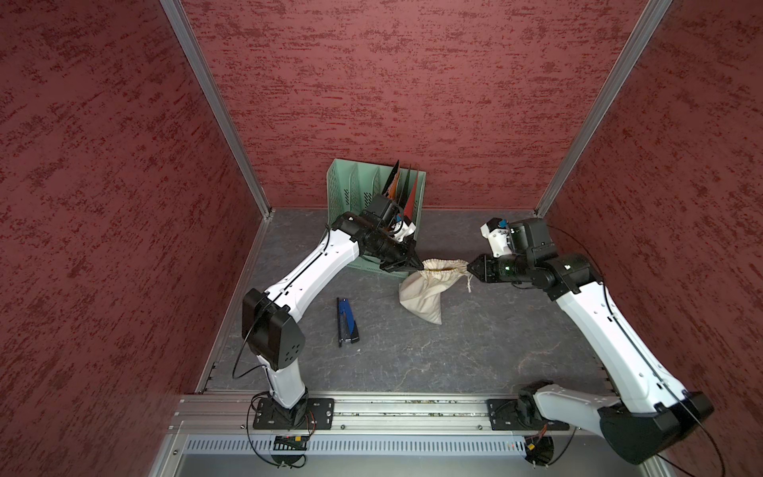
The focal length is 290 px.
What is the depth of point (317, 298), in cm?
97.3
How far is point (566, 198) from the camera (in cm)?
110.5
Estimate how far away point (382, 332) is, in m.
0.898
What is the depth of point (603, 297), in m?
0.455
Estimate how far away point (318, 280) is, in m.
0.501
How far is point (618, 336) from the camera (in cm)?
42.5
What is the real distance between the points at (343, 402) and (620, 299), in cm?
85.3
